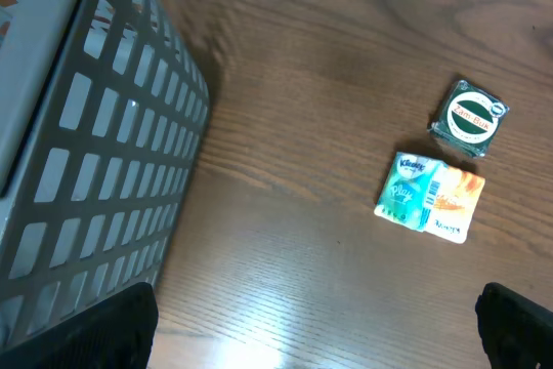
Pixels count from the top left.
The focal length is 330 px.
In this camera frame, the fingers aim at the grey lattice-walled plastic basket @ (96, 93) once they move up.
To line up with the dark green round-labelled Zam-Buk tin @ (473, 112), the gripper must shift right.
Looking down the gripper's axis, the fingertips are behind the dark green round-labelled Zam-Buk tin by 288 mm.
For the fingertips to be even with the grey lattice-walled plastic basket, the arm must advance 102 mm.
